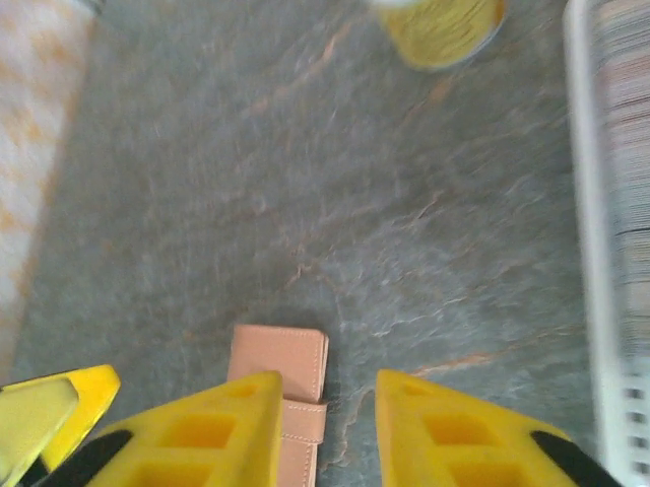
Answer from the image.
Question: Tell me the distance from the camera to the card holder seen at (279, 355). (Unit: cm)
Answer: Around 24.9 cm

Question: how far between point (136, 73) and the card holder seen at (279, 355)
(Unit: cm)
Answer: Around 43.5 cm

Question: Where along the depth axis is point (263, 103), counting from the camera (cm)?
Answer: Around 35.0 cm

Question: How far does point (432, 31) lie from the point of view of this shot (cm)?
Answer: Around 23.1 cm

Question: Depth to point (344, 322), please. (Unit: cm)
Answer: Around 25.4 cm

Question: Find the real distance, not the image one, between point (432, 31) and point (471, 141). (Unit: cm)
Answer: Around 6.8 cm

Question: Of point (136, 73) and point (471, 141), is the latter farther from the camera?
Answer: Nope

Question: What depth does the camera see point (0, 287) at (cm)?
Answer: Around 56.2 cm

